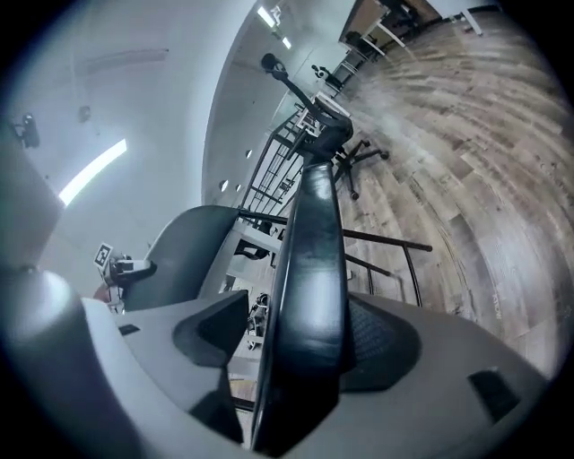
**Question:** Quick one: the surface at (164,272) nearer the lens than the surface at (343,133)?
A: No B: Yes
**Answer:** B

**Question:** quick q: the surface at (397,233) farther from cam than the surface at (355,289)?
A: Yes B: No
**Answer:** B

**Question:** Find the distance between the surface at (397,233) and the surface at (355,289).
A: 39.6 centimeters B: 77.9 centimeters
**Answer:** A

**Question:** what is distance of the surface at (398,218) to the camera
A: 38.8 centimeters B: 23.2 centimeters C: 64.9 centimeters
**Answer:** C

